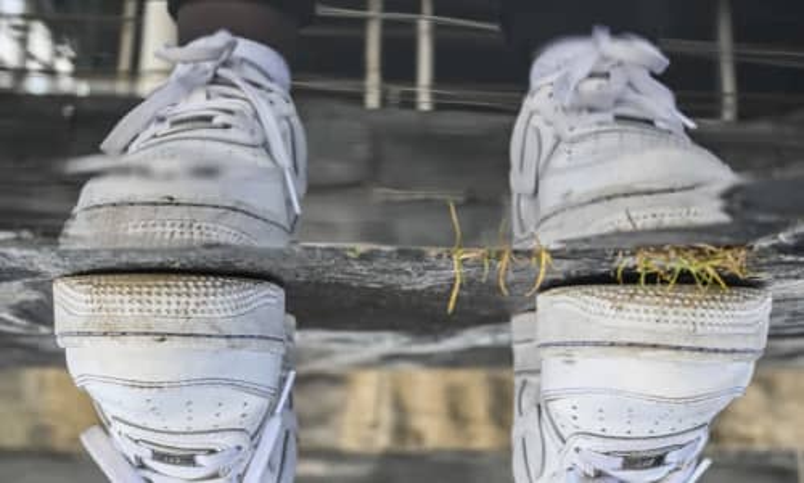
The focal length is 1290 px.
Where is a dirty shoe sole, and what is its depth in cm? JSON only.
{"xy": [653, 321], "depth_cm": 56.6}
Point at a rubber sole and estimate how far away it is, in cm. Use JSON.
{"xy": [169, 311], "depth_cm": 56.1}
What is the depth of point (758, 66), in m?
0.74
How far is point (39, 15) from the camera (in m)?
0.77
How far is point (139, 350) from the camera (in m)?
0.56
